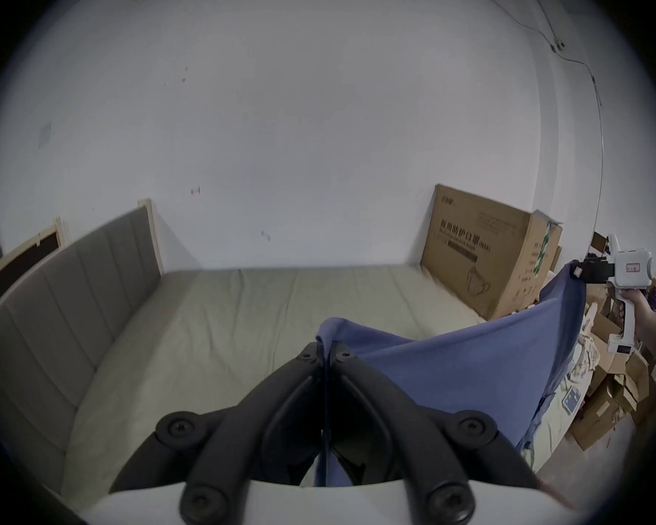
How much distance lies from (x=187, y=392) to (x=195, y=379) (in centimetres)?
4.7

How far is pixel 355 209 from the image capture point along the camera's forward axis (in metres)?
1.016

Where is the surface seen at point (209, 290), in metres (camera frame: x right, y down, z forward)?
(-0.507, 0.121, 0.795)

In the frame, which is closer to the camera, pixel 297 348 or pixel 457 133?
pixel 297 348

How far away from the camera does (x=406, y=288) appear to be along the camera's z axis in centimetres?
94.8

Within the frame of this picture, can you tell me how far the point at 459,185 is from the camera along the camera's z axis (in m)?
1.089

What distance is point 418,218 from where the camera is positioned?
112.3cm

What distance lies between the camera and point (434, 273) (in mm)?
1117

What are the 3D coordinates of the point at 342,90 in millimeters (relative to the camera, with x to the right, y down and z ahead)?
(68, -783, 738)

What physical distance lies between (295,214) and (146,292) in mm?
791

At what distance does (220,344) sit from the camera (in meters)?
0.551

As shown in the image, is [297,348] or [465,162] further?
[465,162]

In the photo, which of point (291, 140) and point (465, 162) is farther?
point (465, 162)

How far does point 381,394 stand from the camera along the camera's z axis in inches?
2.52

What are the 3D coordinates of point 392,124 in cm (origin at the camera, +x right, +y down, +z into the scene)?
(32.3, -68.3, 85.5)

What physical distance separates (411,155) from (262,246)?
0.903m

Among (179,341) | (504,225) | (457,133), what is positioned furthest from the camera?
(457,133)

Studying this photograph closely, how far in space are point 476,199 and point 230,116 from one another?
3.842ft

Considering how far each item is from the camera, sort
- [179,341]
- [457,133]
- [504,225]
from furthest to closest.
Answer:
[457,133], [504,225], [179,341]

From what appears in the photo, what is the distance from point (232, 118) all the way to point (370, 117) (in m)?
0.628

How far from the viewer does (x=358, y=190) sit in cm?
97.5

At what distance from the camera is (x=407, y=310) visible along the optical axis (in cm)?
79.2

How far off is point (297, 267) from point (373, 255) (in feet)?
1.412
